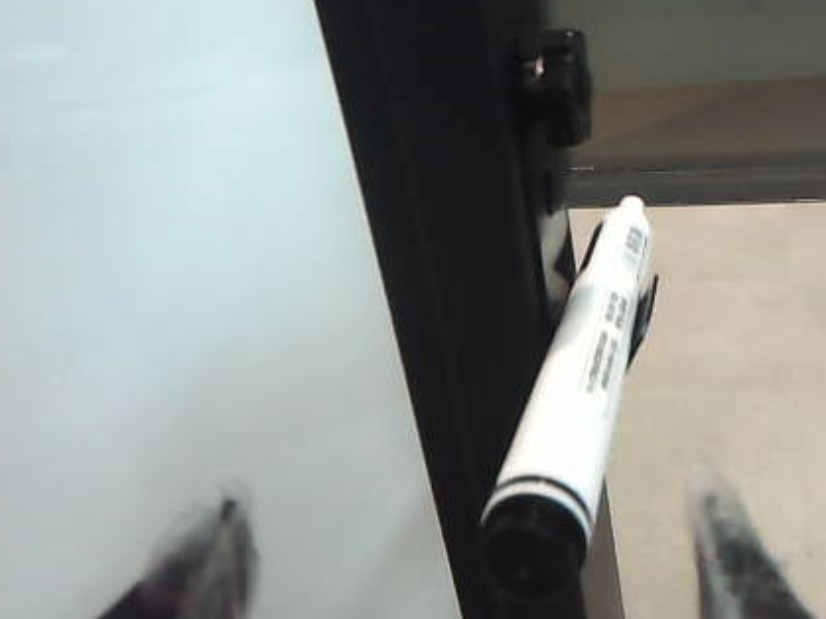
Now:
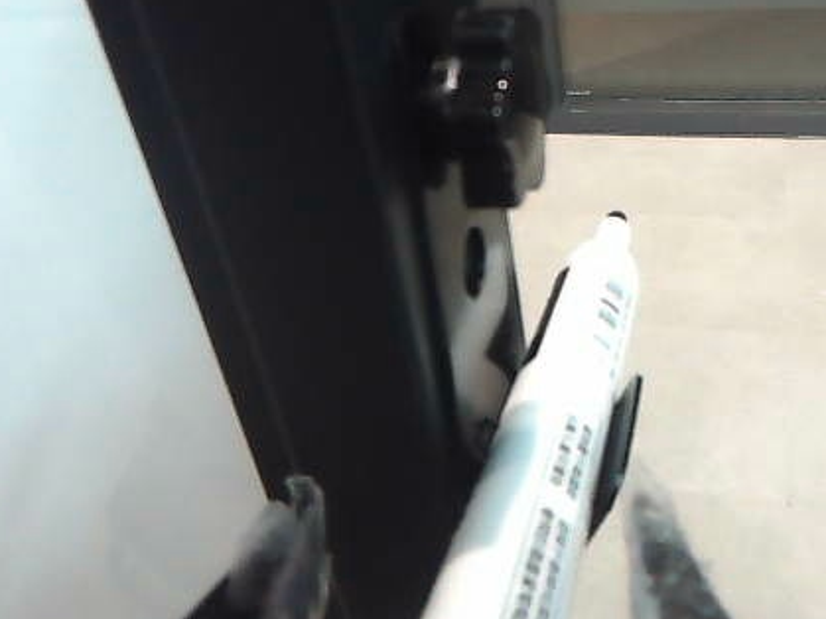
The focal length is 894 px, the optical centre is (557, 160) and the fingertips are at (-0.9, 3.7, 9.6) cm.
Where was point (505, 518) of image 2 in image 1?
[580, 333]
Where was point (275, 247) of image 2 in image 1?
[438, 174]
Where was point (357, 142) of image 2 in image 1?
[489, 105]
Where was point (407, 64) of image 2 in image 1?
[512, 63]
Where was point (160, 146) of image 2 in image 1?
[366, 110]
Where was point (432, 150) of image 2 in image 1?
[528, 113]
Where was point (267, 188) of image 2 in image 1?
[436, 137]
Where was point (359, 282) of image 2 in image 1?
[488, 194]
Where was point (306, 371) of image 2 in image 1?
[452, 257]
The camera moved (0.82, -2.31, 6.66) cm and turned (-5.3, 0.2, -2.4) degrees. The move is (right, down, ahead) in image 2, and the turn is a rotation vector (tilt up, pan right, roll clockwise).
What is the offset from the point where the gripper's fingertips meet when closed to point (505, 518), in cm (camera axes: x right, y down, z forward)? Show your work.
Match in image 1: (580, 333)
Lens distortion: small
With the camera's turn undone = (580, 333) rotated by (5.3, -0.2, 2.4) degrees = (571, 249)
Shift in y = 249 − 518 = -269 px
Pixels from centre = 249 − 160 = 89 px
Depth = (focal length × move down − pixels from centre × move ahead) ÷ shift = (894 × (-2.31) − 89 × 6.66) ÷ (-269) = (-2065.14 − 592.74) ÷ (-269) = -2657.88 ÷ (-269) = 9.9 cm
Right of the camera = (x − centre x) × depth ÷ focal length = (505 − 557) × 9.9 ÷ 894 = -0.6 cm
Down from the camera = (y − centre y) × depth ÷ focal length = (518 − 160) × 9.9 ÷ 894 = 4.0 cm
Offset = (right, down, depth) − fingertips = (-0.6, 4.0, 9.9) − (-0.9, 3.7, 9.6) = (0.3, 0.3, 0.3) cm
Would closing now pinch that exact spot? yes
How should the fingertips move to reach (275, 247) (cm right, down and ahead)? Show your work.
Match in image 1: (438, 174)
Lens distortion: small
With the camera's turn undone = (438, 174) rotated by (5.3, -0.2, 2.4) degrees = (436, 86)
Shift in x = 436 − 275 = 161 px
Pixels from centre = 436 − 557 = -121 px
Depth = (focal length × move right − pixels from centre × move ahead) ÷ shift = (894 × 0.82 − (-121) × 6.66) ÷ 161 = (733.08 − (-805.86)) ÷ 161 = 1538.94 ÷ 161 = 9.6 cm
Right of the camera = (x − centre x) × depth ÷ focal length = (275 − 557) × 9.6 ÷ 894 = -3.0 cm
Down from the camera = (y − centre y) × depth ÷ focal length = (247 − 160) × 9.6 ÷ 894 = 0.9 cm
Offset = (right, down, depth) − fingertips = (-3.0, 0.9, 9.6) − (-0.9, 3.7, 9.6) = (-2.1, -2.8, 0.0) cm
Would closing now pinch that exact spot? no
